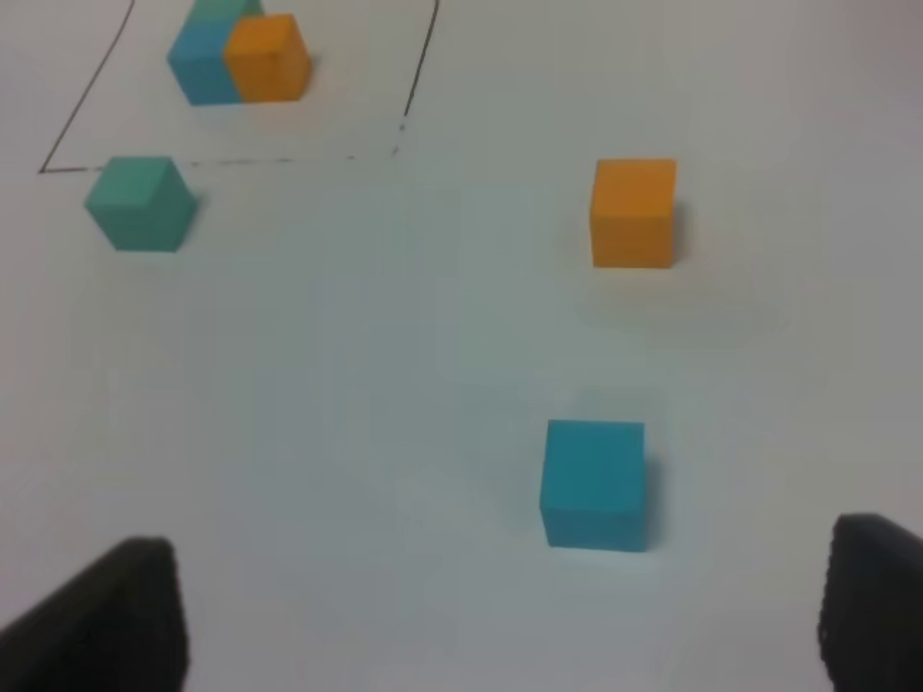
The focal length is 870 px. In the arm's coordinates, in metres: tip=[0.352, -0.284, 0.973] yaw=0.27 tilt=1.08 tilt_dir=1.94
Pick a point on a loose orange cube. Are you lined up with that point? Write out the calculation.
Loose orange cube: pixel (632, 214)
Where the gripper would land if it went straight down: below the picture
Offset right in the picture ≈ 0.048 m
Offset up in the picture ≈ 0.274 m
Picture right, in the arm's axes = (cos(yaw), sin(yaw)) = (cos(0.27), sin(0.27)) = (0.964, 0.267)
Picture up, in the arm's axes = (-sin(yaw), cos(yaw)) = (-0.267, 0.964)
Move = offset right × picture right + offset up × picture up = 0.048 × (0.964, 0.267) + 0.274 × (-0.267, 0.964) = (-0.027, 0.277) m
New position = tip + move = (0.352, -0.284) + (-0.027, 0.277) = (0.325, -0.007) m
Distance to move = √((-0.027)² + 0.277²) = 0.278 m
Lined up (within 0.02 m)? 0.278 ≥ 0.02, so no
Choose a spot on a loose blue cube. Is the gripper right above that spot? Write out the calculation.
Loose blue cube: pixel (594, 483)
Where the gripper would land if it went straight down: below the picture
Offset right in the picture ≈ 0.014 m
Offset up in the picture ≈ 0.129 m
Picture right, in the arm's axes = (cos(yaw), sin(yaw)) = (cos(0.27), sin(0.27)) = (0.964, 0.267)
Picture up, in the arm's axes = (-sin(yaw), cos(yaw)) = (-0.267, 0.964)
Move = offset right × picture right + offset up × picture up = 0.014 × (0.964, 0.267) + 0.129 × (-0.267, 0.964) = (-0.021, 0.128) m
New position = tip + move = (0.352, -0.284) + (-0.021, 0.128) = (0.331, -0.156) m
Distance to move = √((-0.021)² + 0.128²) = 0.130 m
Lined up (within 0.02 m)? 0.130 ≥ 0.02, so no
